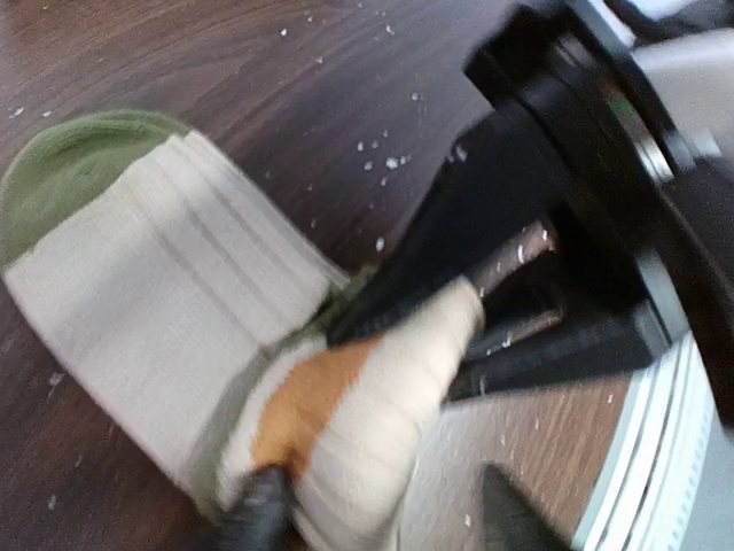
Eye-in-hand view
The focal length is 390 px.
**Question:** Which of the spot at pixel x=252, y=424 and the spot at pixel x=197, y=312 is the camera farther from?
**Answer:** The spot at pixel x=197, y=312

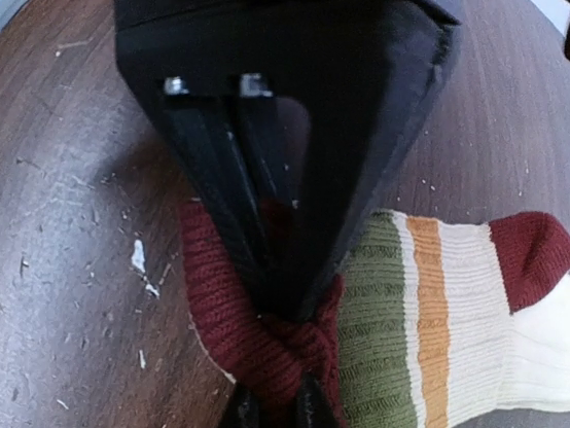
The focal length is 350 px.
**Question:** Which of the spot at pixel x=460, y=247 and the spot at pixel x=179, y=223 is the camera farther from?
**Answer:** The spot at pixel x=460, y=247

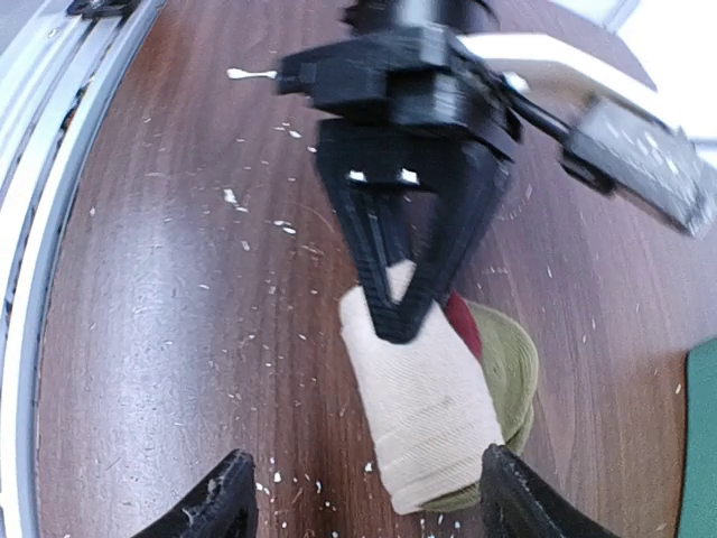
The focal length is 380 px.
**Question:** Which of the spot at pixel x=469, y=140 and the spot at pixel x=286, y=272 is the camera farther from?
**Answer:** The spot at pixel x=286, y=272

